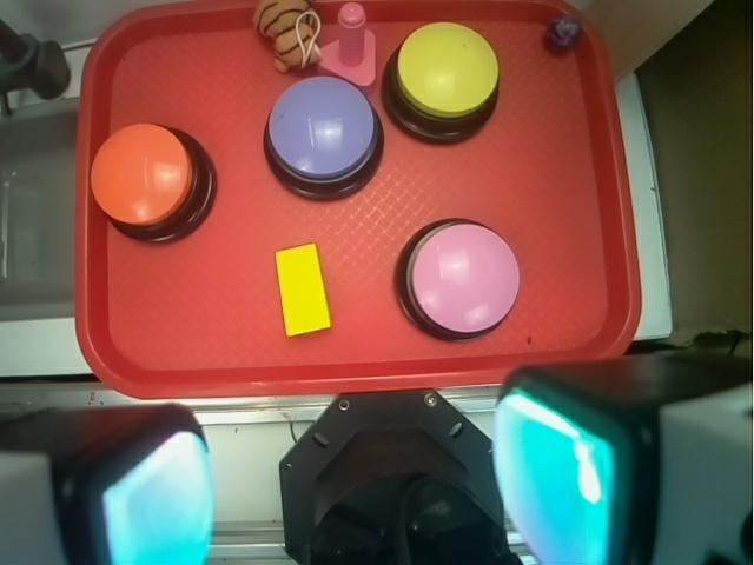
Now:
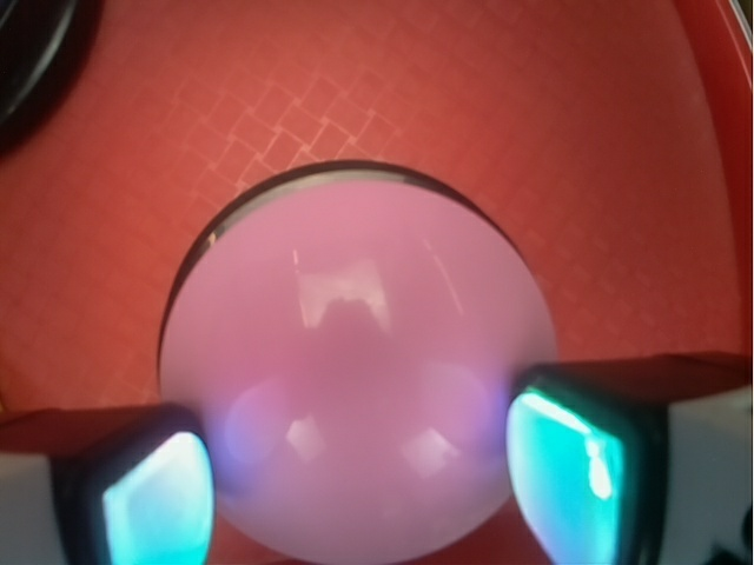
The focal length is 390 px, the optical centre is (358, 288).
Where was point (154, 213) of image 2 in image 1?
[392, 225]
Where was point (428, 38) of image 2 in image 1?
[492, 181]
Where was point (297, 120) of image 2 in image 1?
[444, 203]
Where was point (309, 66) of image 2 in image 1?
[450, 185]
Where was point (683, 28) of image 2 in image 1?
[597, 184]
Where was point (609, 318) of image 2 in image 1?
[544, 290]
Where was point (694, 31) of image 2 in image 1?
[601, 185]
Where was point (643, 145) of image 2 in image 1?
[567, 229]
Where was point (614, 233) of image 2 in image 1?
[550, 259]
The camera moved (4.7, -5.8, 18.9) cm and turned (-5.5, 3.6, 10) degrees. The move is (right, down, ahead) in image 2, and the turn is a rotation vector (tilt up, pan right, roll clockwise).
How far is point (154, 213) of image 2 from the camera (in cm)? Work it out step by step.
Match in image 1: (392, 225)
Lens distortion: small
Without the rotation = (392, 225) rotated by (5.5, -3.6, -10) degrees = (353, 183)
Parallax in x = 353 - 154 = 199 px
Pixels from centre = 353 - 358 = -5 px
Depth = (focal length · move right - pixels from centre · move ahead) / parallax = (390 · 4.7 - (-5) · 18.9) / 199 = (1833 - (-94.5)) / 199 = 1927.5 / 199 = 9.7 cm
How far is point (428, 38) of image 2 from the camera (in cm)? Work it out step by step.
Match in image 1: (492, 181)
Lens distortion: too large to triangulate
Estimated depth ≈ 9.9 cm
